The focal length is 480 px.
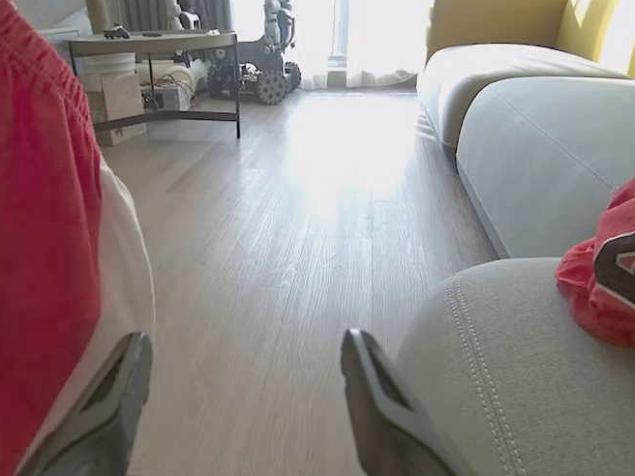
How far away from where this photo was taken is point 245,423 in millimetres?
742

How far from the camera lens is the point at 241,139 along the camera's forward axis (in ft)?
7.89

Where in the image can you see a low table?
(156, 46)

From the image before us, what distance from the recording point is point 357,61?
12.570 ft

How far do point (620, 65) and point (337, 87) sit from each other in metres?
2.25

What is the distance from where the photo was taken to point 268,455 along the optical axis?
0.69 m

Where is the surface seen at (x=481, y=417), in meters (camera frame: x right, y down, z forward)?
(0.112, 0.125, 0.348)

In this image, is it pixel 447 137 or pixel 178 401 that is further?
pixel 447 137

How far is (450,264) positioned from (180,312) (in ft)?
2.19

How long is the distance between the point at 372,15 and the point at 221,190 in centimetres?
253.4

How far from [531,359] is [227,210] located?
1.29m

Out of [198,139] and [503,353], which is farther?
[198,139]

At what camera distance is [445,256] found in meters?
1.29

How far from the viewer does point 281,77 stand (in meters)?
3.30

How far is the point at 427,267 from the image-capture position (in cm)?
123.8

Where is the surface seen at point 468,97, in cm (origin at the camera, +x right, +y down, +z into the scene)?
(50.6, -47.6, 177.3)

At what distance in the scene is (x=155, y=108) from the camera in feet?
9.01

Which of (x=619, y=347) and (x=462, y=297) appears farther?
(x=462, y=297)
